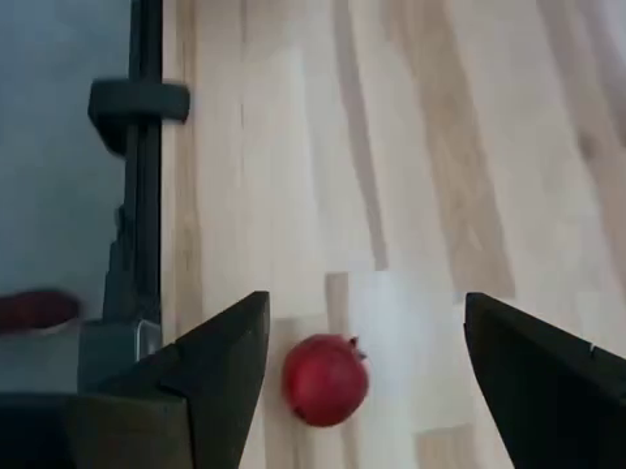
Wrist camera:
Looking through the camera, the pomegranate at (x=327, y=379) is about 8.3 in away.
Looking through the camera, the spot at (x=208, y=18) is about 12.3 in away.
Looking through the camera, the spot at (x=424, y=451) is about 9.6 in away.
Looking through the camera, the spot at (x=377, y=390) is about 9.9 in away.
